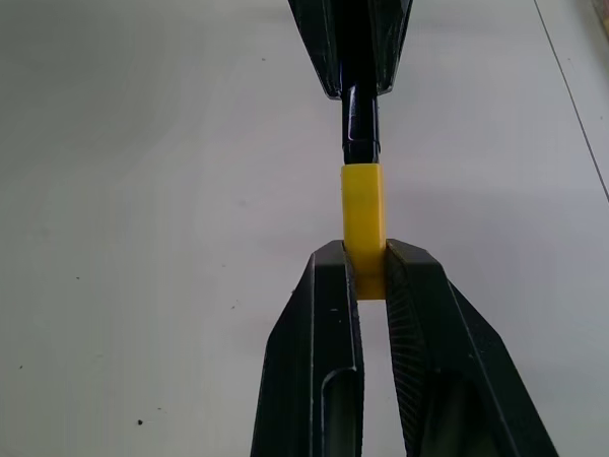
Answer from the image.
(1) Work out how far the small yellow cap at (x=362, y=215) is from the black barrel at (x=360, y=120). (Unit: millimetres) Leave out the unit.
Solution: 25
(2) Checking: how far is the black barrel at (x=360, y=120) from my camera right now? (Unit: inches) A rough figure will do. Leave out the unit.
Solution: 4
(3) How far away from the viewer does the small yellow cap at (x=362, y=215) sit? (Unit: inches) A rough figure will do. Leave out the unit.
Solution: 4
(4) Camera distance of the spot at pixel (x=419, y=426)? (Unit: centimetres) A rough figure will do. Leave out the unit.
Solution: 6
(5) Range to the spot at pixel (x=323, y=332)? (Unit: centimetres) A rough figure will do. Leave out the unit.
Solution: 6
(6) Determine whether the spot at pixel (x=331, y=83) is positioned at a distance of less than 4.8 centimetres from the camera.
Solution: No.
